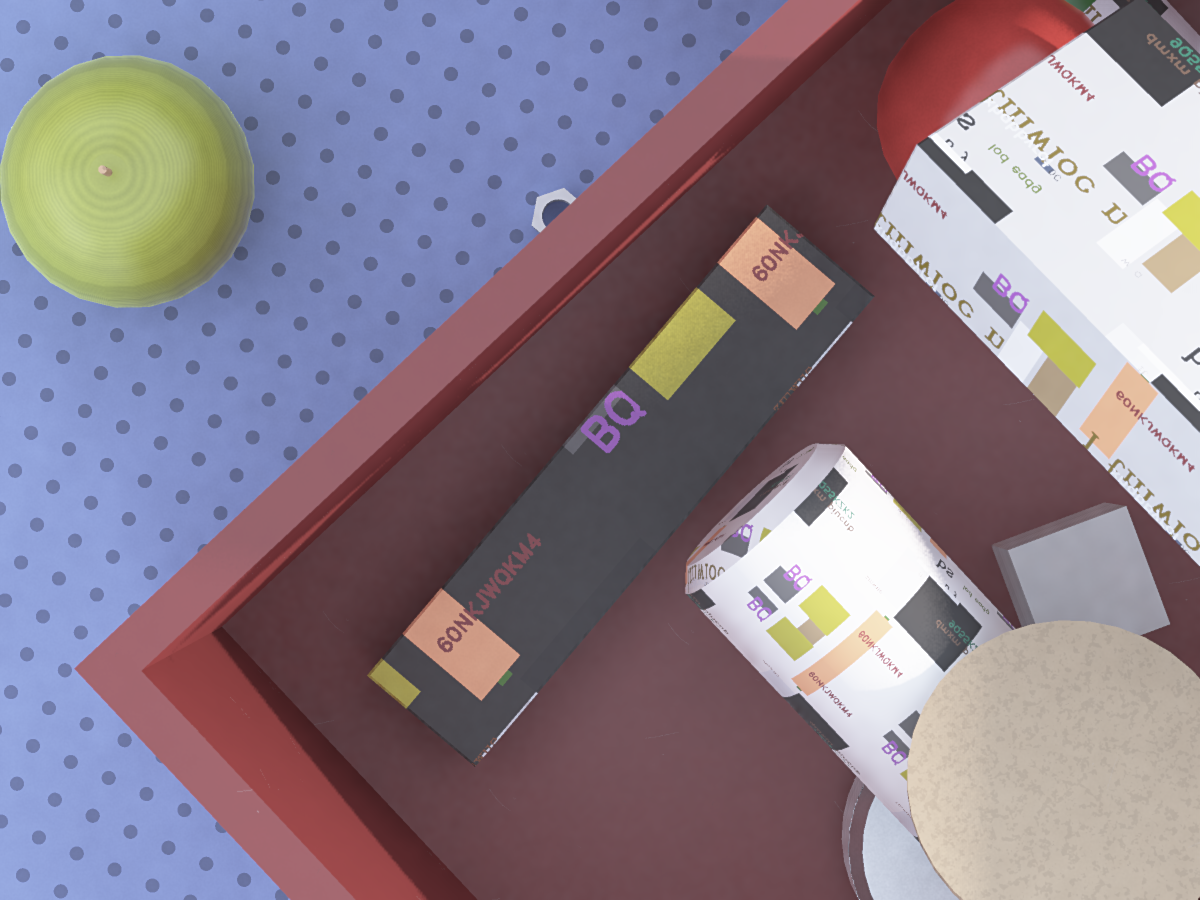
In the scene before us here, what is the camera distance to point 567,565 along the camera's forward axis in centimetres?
91.1

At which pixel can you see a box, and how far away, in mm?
[620, 485], 910 mm

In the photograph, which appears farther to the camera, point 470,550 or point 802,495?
point 470,550

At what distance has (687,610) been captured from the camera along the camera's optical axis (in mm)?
950

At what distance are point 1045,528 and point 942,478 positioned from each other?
0.038m

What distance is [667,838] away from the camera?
3.119 ft

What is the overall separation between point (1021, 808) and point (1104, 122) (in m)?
0.197

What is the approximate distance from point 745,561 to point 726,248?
0.143 meters

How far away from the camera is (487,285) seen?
78.2cm

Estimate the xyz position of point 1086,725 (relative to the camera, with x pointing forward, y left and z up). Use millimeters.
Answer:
(835, -140, -79)

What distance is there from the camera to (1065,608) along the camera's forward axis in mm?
910

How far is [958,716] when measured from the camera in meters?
0.839

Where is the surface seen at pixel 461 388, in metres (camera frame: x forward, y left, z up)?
(0.865, 0.041, 0.018)

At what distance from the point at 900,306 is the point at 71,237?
26.7 cm

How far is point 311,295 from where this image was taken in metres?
0.952

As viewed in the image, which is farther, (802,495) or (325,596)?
(325,596)

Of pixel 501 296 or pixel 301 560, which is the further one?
pixel 301 560

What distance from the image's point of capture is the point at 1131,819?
32.47 inches
